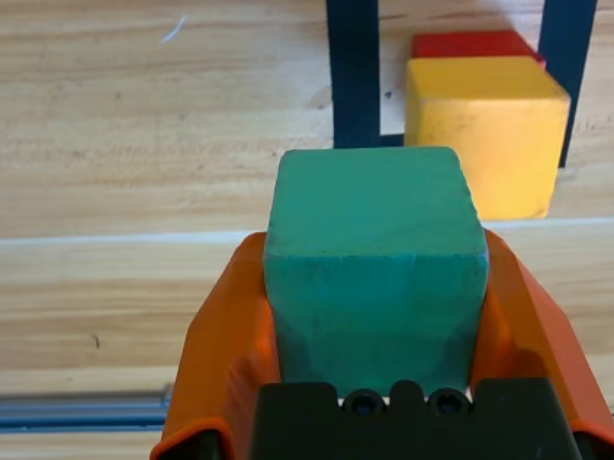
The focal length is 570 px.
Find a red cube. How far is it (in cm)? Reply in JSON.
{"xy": [472, 44], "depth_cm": 20.8}
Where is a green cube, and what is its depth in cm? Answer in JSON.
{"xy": [375, 251], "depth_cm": 10.5}
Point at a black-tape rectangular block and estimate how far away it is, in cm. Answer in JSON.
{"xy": [351, 41], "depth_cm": 22.2}
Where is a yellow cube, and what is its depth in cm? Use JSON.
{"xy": [482, 137], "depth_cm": 15.8}
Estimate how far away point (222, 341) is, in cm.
10.2
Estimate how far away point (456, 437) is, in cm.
7.3
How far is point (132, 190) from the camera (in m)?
0.26
